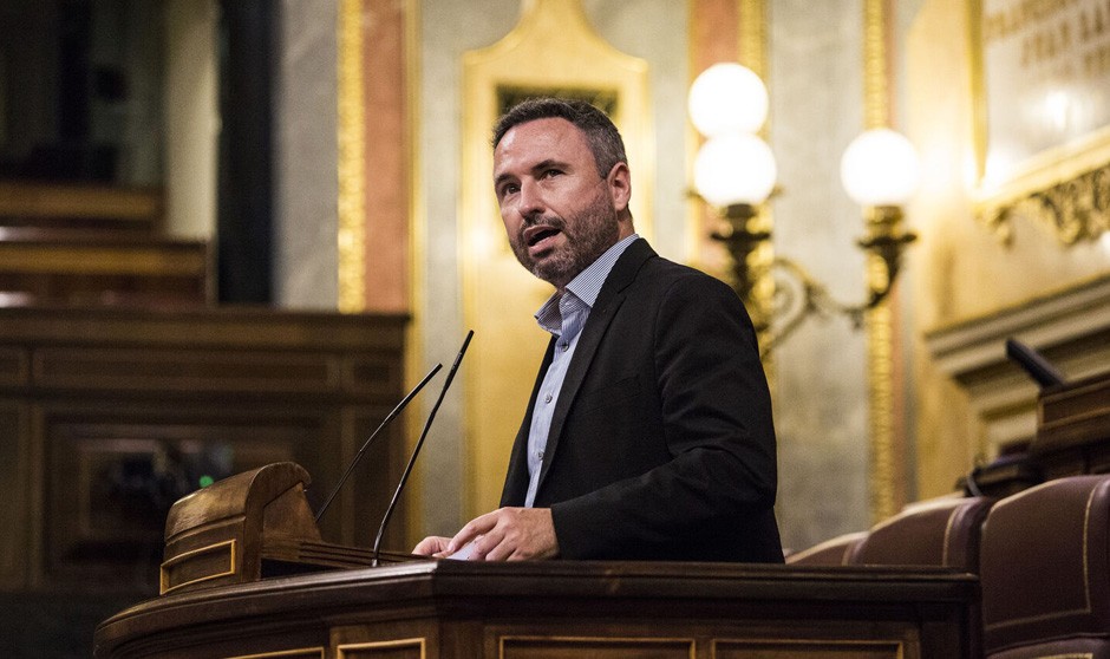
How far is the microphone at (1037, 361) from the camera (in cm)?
797.3
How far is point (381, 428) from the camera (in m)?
4.96
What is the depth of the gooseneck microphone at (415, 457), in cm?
456.2
